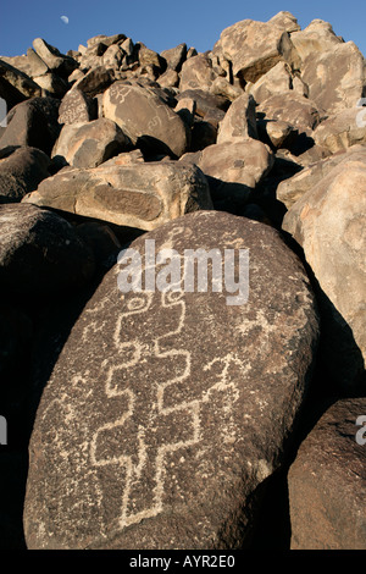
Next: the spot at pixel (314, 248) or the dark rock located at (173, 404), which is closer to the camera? dark rock located at (173, 404)
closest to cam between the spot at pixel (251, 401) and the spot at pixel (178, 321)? spot at pixel (251, 401)
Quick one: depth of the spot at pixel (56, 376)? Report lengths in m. 1.58
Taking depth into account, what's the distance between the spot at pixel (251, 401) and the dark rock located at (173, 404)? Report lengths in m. 0.21
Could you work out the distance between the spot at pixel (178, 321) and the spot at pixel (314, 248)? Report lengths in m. 0.50
